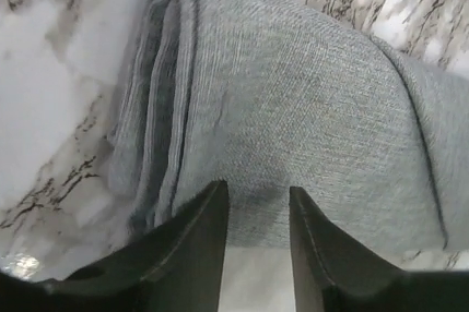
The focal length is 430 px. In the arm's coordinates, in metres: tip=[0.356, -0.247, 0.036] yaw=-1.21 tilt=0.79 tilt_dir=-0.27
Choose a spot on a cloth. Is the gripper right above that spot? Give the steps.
Cloth: pixel (254, 93)
Spot straight below the gripper: (247, 192)
Error right in the image ≈ 0.001 m
Error up in the image ≈ 0.036 m
Image right, in the arm's axes = (cos(yaw), sin(yaw)) = (cos(-1.21), sin(-1.21)) = (0.353, -0.936)
Image up, in the arm's axes = (-sin(yaw), cos(yaw)) = (0.936, 0.353)
Move = error right × image right + error up × image up = 0.001 × (0.353, -0.936) + 0.036 × (0.936, 0.353) = (0.034, 0.012) m
Goal = tip + move = (0.356, -0.247) + (0.034, 0.012) = (0.390, -0.235) m
Distance to move = √(0.034² + 0.012²) = 0.036 m
Lined up (within 0.02 m)? 0.036 ≥ 0.02, so no
